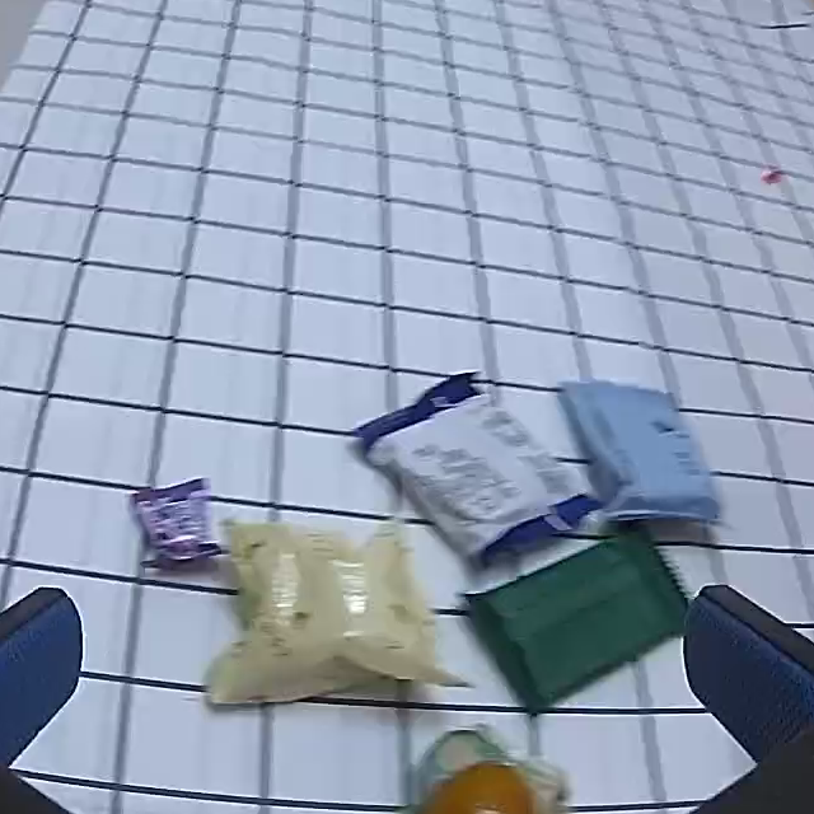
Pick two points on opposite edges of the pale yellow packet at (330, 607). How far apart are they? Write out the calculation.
Physical size: about 5.5 cm
Edges: (327, 531), (334, 691)
Apparent size = sqrt((334 - 327)^2 + (691 - 531)^2) = 160 px
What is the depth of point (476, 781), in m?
0.28
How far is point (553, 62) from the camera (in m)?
0.65
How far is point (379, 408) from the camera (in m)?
0.41
